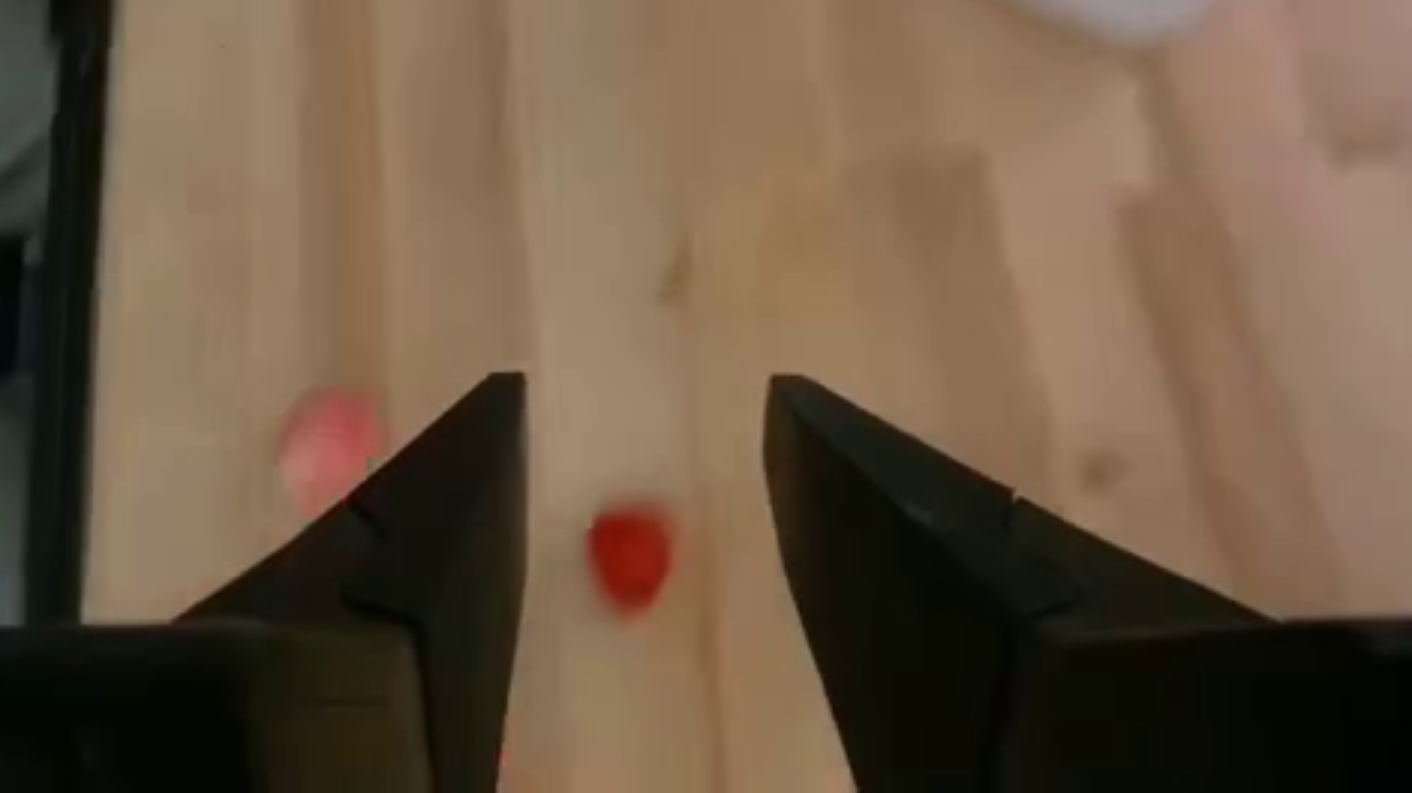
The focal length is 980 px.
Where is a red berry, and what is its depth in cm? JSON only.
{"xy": [632, 527], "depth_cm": 26.1}
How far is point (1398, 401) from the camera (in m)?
0.24
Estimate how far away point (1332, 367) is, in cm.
24.3
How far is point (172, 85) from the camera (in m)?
0.33
